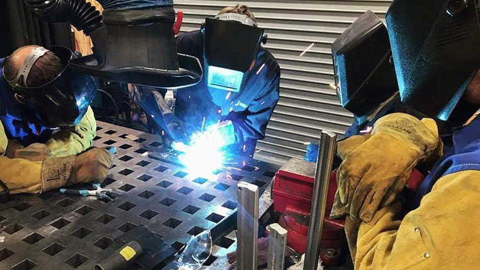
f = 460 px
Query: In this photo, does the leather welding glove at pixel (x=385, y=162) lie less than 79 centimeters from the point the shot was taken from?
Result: no
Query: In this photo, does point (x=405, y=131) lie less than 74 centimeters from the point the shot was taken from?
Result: no
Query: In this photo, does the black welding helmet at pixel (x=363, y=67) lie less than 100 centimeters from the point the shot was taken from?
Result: no
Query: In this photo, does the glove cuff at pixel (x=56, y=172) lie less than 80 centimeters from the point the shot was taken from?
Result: no
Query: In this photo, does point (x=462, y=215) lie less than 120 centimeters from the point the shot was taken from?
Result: yes
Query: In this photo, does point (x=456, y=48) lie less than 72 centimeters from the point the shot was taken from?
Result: no
